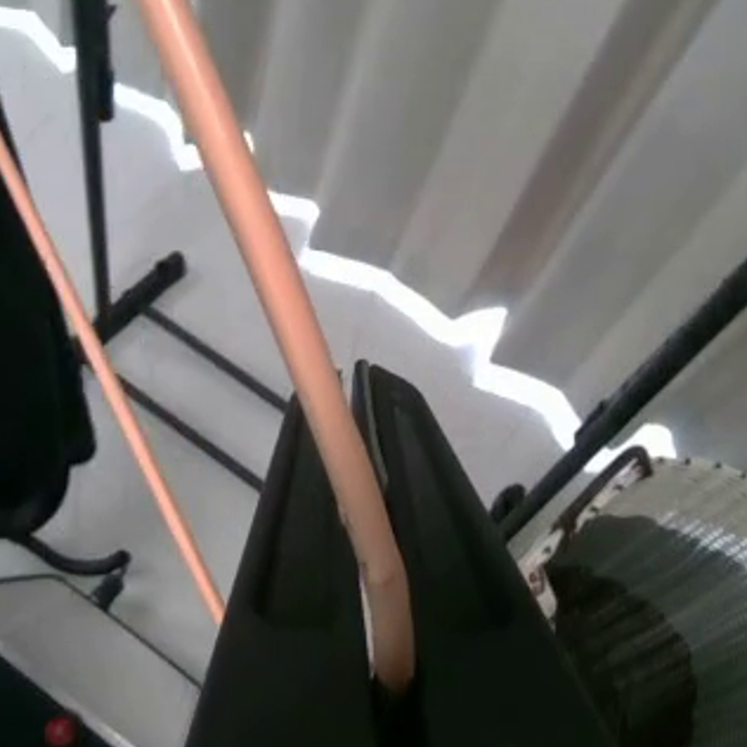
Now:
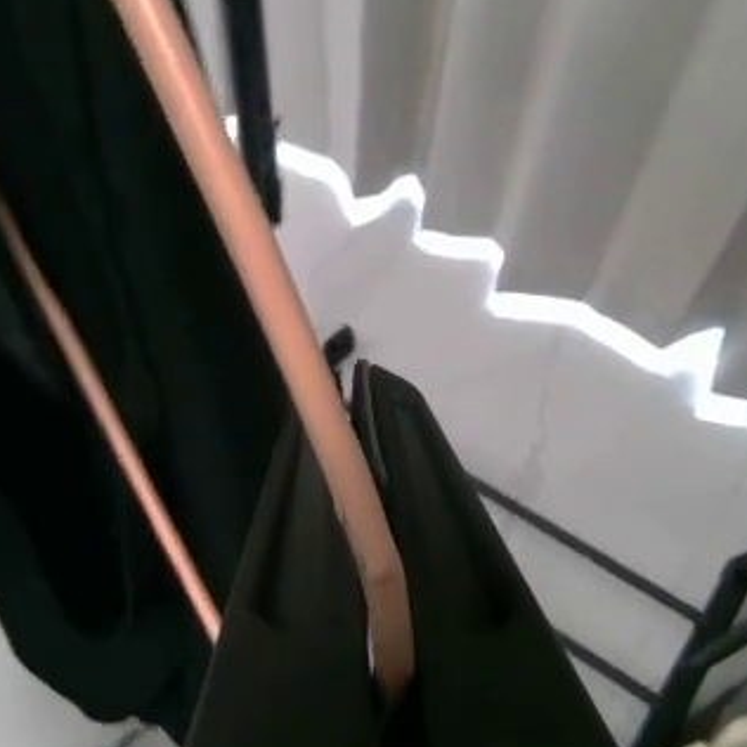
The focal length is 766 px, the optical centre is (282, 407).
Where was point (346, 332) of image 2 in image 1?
[177, 258]
